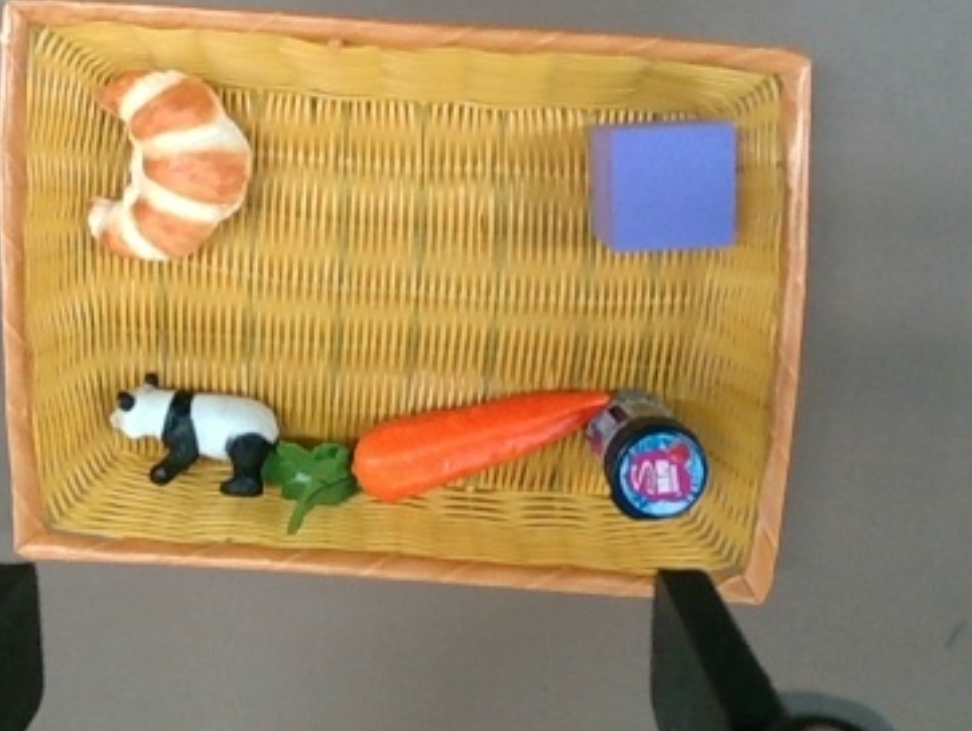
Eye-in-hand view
Q: the depth at the basket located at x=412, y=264, in cm?
A: approx. 57.5 centimeters
Q: You're trying to reach the basket. Move left or right?
A: right
